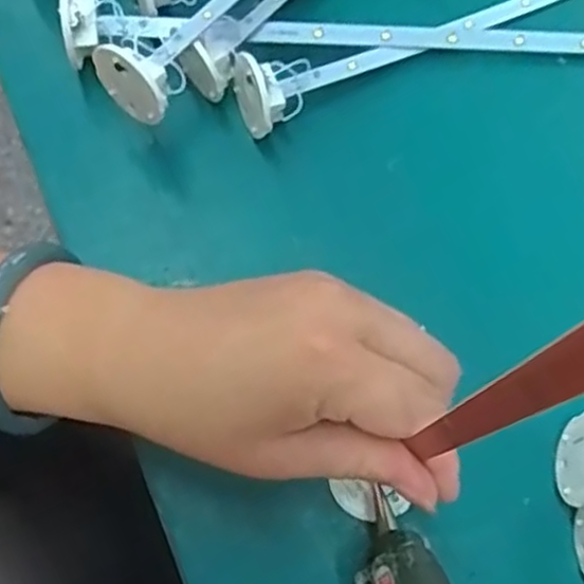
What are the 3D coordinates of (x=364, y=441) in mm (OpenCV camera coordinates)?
(24, 51, 258)

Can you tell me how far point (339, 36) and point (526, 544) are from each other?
256mm

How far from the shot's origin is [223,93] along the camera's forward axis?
1.257 feet

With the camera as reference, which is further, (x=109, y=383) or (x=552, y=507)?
(x=552, y=507)

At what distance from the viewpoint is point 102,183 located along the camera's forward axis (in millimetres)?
398

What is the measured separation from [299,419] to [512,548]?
0.15 m

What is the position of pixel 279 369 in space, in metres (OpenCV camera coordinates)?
(-0.004, 0.024, 0.233)

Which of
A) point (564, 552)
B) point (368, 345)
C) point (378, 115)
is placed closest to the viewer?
point (368, 345)

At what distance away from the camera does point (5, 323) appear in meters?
0.26

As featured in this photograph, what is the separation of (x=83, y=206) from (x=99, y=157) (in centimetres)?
2.7

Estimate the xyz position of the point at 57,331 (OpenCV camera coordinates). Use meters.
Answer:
(-0.081, 0.014, 0.263)

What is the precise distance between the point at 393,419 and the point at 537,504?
13.8 cm

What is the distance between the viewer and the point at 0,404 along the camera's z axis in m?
0.28

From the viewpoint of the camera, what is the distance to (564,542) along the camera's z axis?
330 mm

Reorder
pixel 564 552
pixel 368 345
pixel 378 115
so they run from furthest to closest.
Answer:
pixel 378 115, pixel 564 552, pixel 368 345

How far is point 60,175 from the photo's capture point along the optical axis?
15.54 inches

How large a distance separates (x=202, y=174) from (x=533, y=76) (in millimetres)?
172

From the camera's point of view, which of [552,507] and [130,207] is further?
[130,207]

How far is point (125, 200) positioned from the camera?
401 mm

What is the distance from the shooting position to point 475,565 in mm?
336

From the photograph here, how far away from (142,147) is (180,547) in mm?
199

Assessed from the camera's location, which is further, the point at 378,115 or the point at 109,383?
the point at 378,115

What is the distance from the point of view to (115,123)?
39.3 centimetres
